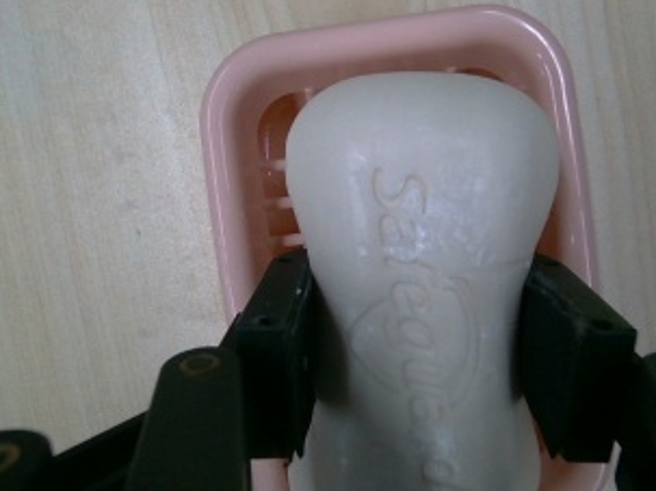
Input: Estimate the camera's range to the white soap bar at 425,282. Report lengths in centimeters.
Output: 7.2 cm
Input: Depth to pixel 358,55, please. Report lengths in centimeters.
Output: 10.1 cm
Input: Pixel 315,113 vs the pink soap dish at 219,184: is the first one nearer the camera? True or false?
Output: true
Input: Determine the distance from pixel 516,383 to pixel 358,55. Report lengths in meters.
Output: 0.073 m
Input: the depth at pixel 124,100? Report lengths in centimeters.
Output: 14.2 cm
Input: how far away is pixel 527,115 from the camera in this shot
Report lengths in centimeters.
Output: 7.5 cm
